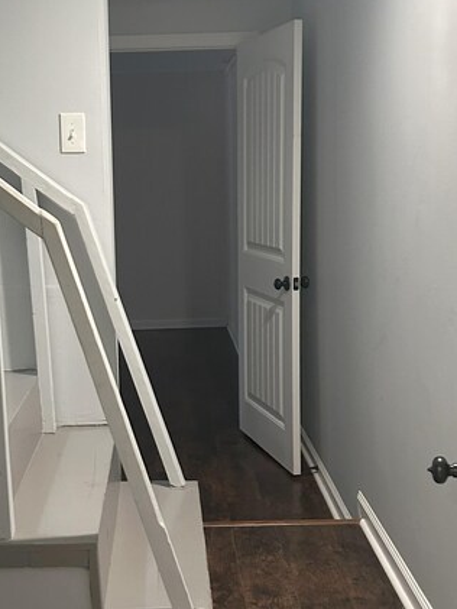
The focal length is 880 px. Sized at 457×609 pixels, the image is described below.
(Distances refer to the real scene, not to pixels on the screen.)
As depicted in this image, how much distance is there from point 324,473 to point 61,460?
5.03 feet

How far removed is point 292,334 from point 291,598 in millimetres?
1424

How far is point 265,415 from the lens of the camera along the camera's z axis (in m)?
4.26

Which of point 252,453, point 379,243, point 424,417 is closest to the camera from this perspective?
point 424,417

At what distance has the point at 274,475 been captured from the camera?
3.99 metres

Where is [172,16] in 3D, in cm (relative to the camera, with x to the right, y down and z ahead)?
(-30, -151, 467)

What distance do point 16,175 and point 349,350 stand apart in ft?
4.58

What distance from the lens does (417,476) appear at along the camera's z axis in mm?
2532

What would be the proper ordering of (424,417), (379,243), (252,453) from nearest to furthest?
(424,417) → (379,243) → (252,453)

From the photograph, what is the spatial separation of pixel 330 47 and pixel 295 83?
21 centimetres

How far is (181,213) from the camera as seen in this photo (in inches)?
294

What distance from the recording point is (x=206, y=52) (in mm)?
6426

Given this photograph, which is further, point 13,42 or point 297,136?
point 297,136

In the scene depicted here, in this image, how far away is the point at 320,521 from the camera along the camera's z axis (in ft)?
10.5

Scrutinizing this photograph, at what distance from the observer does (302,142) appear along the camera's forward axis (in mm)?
4246

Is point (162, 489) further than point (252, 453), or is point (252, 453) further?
point (252, 453)

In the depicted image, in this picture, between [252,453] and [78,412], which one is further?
[252,453]

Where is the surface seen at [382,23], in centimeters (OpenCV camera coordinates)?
(47, -85, 276)

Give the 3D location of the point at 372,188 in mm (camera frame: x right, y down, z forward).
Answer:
(466, -377, 2941)

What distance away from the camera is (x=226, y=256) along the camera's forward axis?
752 cm

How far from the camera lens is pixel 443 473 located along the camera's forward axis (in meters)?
1.47

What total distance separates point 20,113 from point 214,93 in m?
4.61

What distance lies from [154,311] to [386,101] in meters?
5.04
